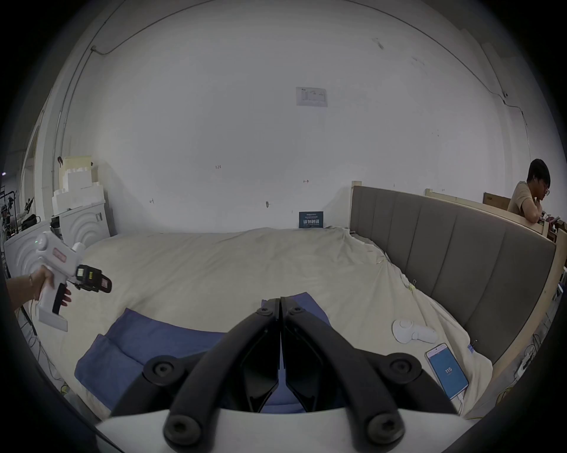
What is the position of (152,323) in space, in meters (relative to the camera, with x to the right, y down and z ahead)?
(-0.368, 0.270, 0.323)

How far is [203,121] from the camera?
963mm

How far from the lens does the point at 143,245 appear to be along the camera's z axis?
0.83 m

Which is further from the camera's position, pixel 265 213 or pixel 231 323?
pixel 265 213

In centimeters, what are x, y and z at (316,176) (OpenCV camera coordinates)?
(22.6, -34.9, 111.2)

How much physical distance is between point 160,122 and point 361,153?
158.3 cm

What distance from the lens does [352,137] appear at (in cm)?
103.9

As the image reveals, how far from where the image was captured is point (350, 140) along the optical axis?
1.04 metres

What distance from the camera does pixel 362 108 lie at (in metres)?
0.97

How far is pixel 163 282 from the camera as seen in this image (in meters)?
0.51

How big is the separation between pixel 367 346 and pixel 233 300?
0.39 metres

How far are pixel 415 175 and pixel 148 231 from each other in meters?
2.37

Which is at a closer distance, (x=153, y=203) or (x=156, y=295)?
(x=156, y=295)

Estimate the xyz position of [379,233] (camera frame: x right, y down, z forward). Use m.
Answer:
(0.453, 0.029, 0.711)

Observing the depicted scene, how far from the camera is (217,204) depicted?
1.13 m

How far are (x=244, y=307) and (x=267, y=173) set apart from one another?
0.88 m

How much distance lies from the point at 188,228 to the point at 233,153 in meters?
0.66

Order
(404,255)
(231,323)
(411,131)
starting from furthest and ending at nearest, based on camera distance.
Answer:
1. (411,131)
2. (404,255)
3. (231,323)

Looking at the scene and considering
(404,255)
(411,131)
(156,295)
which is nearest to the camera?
(156,295)

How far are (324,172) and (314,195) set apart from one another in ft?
0.58

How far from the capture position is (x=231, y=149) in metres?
1.04

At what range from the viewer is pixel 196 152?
1024 millimetres

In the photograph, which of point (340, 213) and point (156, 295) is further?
point (340, 213)
